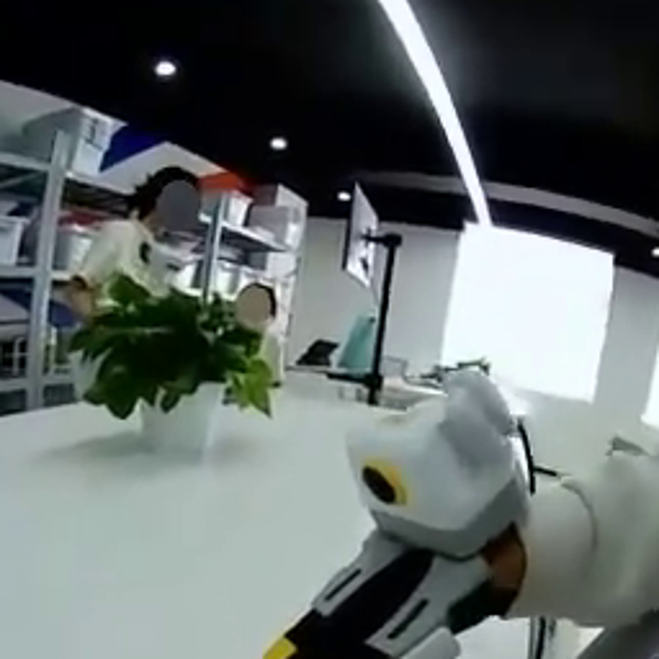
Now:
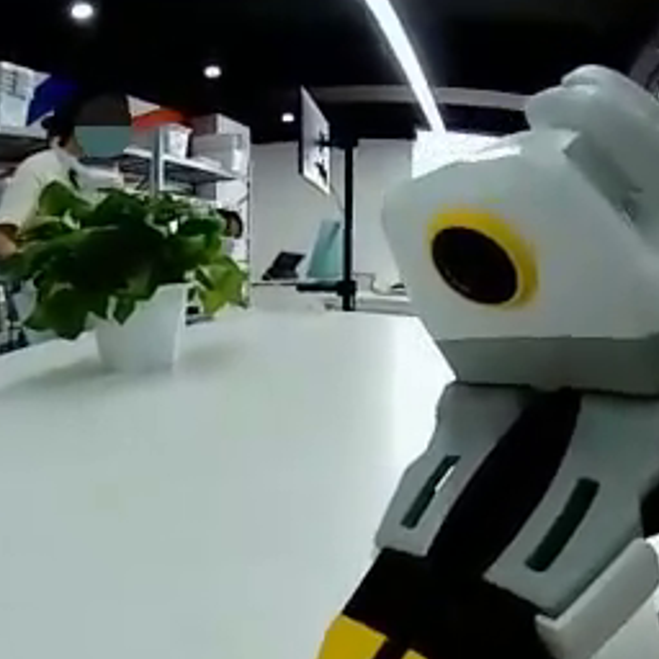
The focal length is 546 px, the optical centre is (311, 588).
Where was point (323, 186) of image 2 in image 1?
[363, 280]
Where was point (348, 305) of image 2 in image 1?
[373, 398]
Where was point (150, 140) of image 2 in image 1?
[212, 205]
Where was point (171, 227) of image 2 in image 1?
[217, 334]
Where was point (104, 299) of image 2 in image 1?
[154, 388]
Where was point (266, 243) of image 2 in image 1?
[306, 325]
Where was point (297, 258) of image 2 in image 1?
[331, 347]
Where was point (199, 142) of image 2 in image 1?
[257, 213]
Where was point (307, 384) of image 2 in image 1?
[312, 489]
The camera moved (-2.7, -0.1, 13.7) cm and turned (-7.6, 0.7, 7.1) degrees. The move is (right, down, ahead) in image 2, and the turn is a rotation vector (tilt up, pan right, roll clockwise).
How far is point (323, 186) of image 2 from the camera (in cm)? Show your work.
In image 1: (363, 280)
Lens distortion: too large to triangulate
Estimated depth ≈ 171.6 cm
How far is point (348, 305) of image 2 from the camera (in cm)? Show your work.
In image 1: (373, 398)
Lens distortion: too large to triangulate
Estimated depth ≈ 195.7 cm
